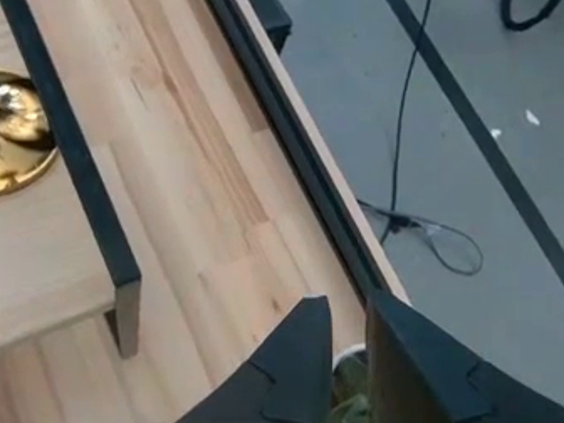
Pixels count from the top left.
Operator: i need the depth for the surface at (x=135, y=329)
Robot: It's 30.3 centimetres away.
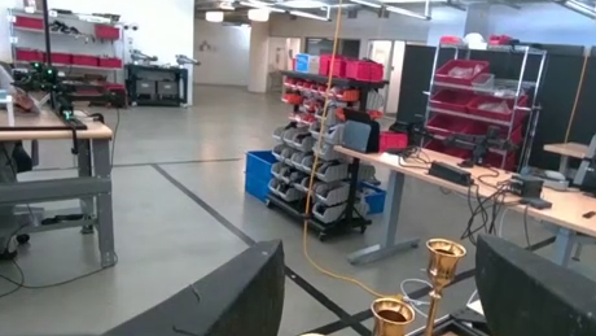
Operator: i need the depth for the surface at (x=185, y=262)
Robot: It's 275.4 centimetres away.
